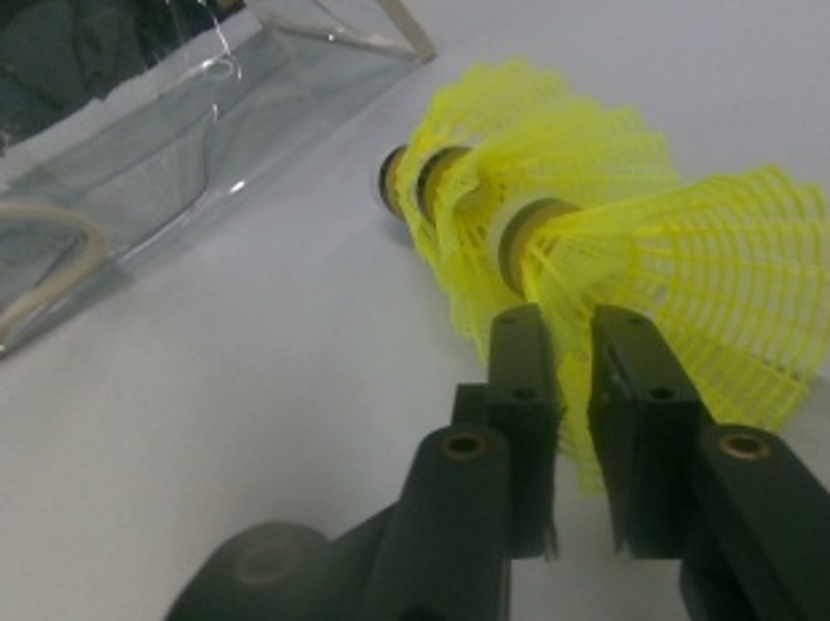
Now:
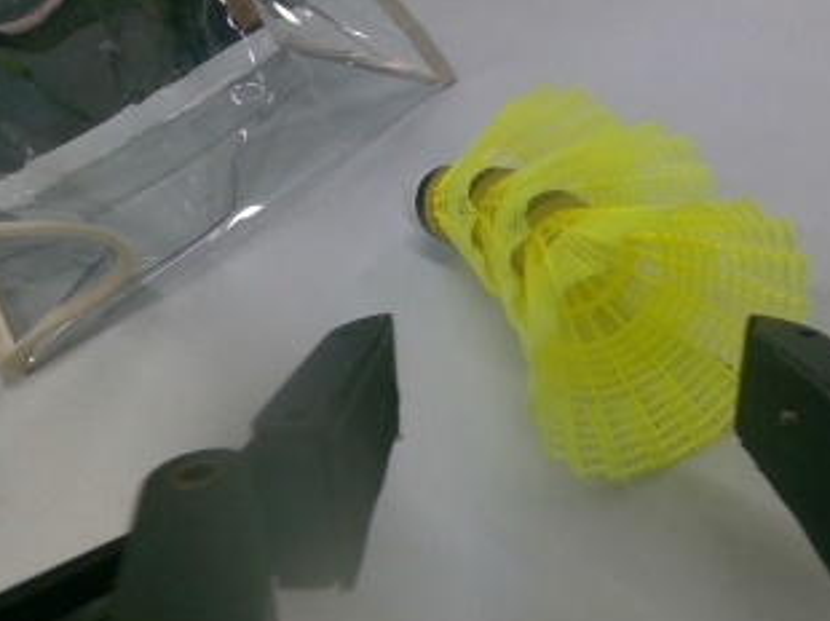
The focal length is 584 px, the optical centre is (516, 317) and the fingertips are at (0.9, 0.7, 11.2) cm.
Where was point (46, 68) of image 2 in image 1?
[4, 46]
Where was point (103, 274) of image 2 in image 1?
[75, 257]
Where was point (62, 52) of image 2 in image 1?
[18, 27]
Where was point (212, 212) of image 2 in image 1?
[185, 195]
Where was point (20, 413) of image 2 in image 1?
out of view
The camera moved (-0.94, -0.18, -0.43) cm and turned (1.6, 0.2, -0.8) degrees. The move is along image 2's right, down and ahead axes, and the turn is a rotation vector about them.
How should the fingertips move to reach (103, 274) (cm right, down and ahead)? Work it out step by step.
Same point in image 1: (75, 257)
Lens distortion: small
With the camera's turn undone = (75, 257) rotated by (-1.6, -0.2, 0.8) degrees = (74, 267)
Shift in x = 74 − 103 = -29 px
Pixels from centre = 74 − 516 = -442 px
Depth = (focal length × move right − pixels from centre × move ahead) / shift = (584 × (-0.94) − (-442) × (-0.43)) / (-29) = (-548.96 − 190.06) / (-29) = -739.02 / (-29) = 25.5 cm
Right of the camera ≈ -18.2 cm
Down from the camera ≈ -1.9 cm
From the fingertips = (right, down, depth) − fingertips = (-18.2, -1.9, 25.5) − (0.9, 0.7, 11.2) = (-19.1, -2.6, 14.3) cm
Would closing now pinch that exact spot? no
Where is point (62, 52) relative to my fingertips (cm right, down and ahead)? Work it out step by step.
Same point in image 1: (18, 27)
Lens distortion: small
With the camera's turn undone = (18, 27) rotated by (-1.6, -0.2, 0.8) degrees = (25, 39)
Shift in x = 25 − 62 = -37 px
Pixels from centre = 25 − 516 = -491 px
Depth = (focal length × move right − pixels from centre × move ahead) / shift = (584 × (-0.94) − (-491) × (-0.43)) / (-37) = (-548.96 − 211.13) / (-37) = -760.09 / (-37) = 20.5 cm
Right of the camera ≈ -16.1 cm
Down from the camera ≈ -9.4 cm
From the fingertips = (right, down, depth) − fingertips = (-16.1, -9.4, 20.5) − (0.9, 0.7, 11.2) = (-17.0, -10.1, 9.3) cm
Would closing now pinch that exact spot? no
